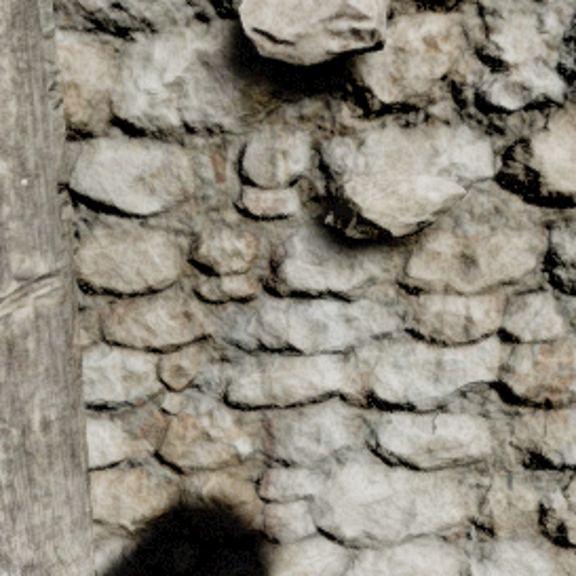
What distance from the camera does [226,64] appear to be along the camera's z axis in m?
1.74

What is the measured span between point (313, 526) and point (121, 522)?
0.60 meters

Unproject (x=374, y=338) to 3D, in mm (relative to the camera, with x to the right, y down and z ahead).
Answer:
(232, 149, 1879)

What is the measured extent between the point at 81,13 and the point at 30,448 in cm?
111

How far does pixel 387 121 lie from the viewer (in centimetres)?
177

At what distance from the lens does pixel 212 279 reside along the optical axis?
184 centimetres

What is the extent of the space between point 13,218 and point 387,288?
0.97 meters

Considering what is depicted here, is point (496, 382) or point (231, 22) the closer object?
point (231, 22)

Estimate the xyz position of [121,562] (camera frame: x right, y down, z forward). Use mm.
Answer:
(-539, 883, 2022)

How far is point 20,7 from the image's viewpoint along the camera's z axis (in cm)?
163

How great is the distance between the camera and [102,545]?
2.01 metres

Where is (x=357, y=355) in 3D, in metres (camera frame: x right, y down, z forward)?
(0.19, 0.20, 1.89)

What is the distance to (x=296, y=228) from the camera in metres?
1.82

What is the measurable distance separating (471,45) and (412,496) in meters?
1.18

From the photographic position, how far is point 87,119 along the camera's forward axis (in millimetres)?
1764

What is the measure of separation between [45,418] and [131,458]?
0.94 ft

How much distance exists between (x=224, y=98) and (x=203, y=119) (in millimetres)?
70

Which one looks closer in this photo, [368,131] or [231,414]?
[368,131]

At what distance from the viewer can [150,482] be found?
6.44 feet

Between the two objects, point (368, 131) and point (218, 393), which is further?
point (218, 393)

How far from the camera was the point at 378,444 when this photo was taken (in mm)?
1941
